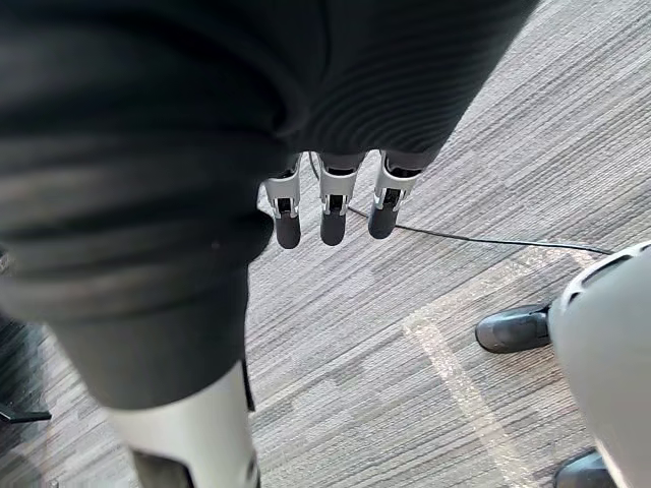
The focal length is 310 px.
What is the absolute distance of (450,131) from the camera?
8.5cm

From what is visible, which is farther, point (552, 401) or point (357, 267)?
point (357, 267)

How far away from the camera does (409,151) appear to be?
92 millimetres

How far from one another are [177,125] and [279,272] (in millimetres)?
689

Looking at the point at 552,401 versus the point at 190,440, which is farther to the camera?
the point at 552,401

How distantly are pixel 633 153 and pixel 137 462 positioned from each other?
2.319 feet

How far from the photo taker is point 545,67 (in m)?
0.541

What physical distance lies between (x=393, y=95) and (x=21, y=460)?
180.1 cm

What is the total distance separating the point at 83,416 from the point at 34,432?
373mm

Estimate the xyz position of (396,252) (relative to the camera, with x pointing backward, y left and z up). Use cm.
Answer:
(-60.8, -15.7, 0.8)

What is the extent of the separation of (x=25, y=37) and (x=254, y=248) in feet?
0.144

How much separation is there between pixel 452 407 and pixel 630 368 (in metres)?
0.429

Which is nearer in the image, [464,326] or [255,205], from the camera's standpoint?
[255,205]

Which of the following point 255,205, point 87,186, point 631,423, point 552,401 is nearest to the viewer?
point 87,186

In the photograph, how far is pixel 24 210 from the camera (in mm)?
43

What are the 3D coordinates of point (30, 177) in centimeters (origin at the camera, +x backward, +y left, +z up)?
(-4.1, 3.9, 1.1)

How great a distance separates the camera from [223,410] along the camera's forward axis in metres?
0.066

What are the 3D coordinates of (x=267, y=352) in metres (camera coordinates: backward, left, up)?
(-0.712, 0.116, -0.222)

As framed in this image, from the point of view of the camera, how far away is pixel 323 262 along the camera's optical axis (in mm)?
677

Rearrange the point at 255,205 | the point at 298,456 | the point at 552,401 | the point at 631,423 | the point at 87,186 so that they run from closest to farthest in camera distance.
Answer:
the point at 87,186
the point at 255,205
the point at 631,423
the point at 552,401
the point at 298,456

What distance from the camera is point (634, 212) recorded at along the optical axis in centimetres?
46.2

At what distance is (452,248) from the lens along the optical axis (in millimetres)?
563

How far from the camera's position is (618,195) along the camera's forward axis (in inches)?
18.64
